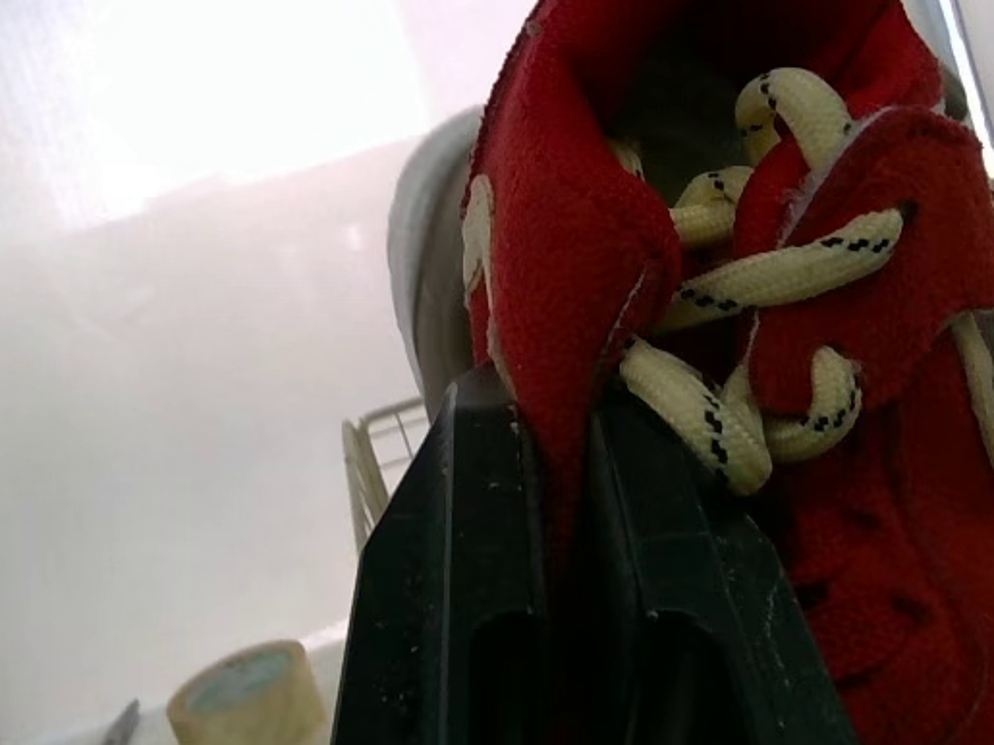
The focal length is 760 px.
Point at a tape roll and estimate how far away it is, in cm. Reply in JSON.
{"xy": [248, 707], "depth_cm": 51.3}
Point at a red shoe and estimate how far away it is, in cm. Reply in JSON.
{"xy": [836, 302], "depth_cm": 8.0}
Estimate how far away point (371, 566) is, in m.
0.063
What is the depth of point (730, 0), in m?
0.093
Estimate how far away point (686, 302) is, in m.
0.082
